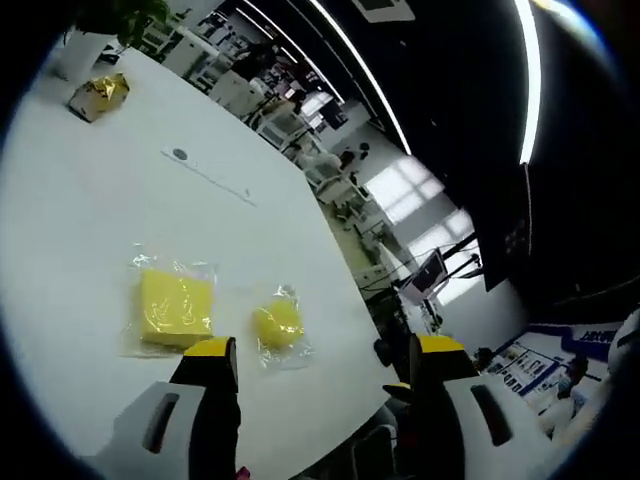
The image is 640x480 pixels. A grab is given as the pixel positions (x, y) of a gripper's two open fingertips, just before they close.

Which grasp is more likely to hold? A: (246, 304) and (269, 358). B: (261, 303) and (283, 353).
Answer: B

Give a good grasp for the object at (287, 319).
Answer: [[262, 302], [289, 349]]

